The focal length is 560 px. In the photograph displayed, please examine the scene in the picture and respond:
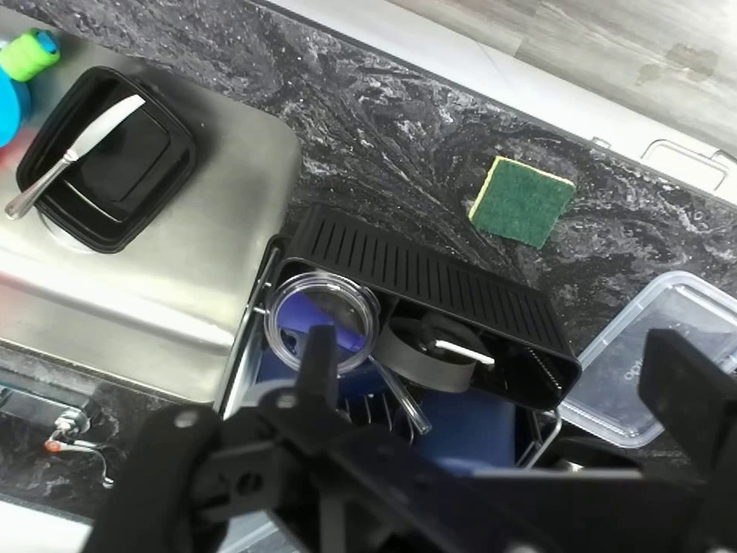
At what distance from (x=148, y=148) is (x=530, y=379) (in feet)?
1.742

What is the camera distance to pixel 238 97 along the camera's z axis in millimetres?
527

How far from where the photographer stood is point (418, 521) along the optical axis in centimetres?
7.7

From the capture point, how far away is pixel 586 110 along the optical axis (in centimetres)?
52.2

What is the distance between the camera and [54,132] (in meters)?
0.687

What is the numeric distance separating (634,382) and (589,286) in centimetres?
14.6

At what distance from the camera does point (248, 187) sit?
0.723 meters

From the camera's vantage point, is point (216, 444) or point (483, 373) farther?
point (483, 373)

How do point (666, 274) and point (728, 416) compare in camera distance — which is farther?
point (666, 274)

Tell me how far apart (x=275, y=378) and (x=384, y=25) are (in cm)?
32.6

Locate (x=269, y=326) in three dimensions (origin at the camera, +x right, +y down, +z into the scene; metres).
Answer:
(-0.075, 0.038, 0.432)

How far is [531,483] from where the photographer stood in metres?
0.094

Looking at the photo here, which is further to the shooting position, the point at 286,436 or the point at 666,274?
the point at 666,274

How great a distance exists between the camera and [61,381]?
0.728 m

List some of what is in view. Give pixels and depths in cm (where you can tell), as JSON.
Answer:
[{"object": "black tray", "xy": [140, 149], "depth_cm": 71.2}, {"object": "knife", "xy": [80, 147], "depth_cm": 70.4}, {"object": "metal sink", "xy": [228, 200], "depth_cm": 73.4}, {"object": "clear round lid", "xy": [320, 317]}]

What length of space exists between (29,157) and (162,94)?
185 millimetres

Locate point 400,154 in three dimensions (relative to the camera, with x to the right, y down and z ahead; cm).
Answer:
(3.1, -11.8, 54.5)

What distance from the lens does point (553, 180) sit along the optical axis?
535 millimetres
